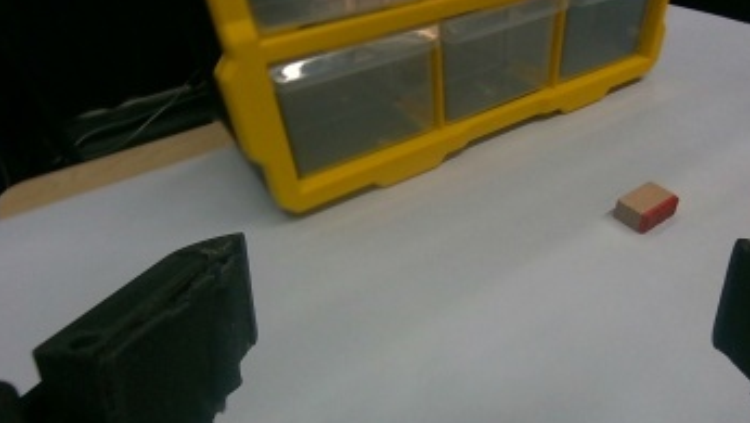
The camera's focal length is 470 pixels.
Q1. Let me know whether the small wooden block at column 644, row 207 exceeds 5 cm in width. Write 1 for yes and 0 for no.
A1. 0

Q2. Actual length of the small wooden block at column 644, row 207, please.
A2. 3.9 cm

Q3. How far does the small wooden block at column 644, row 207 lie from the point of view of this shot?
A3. 30.5 cm

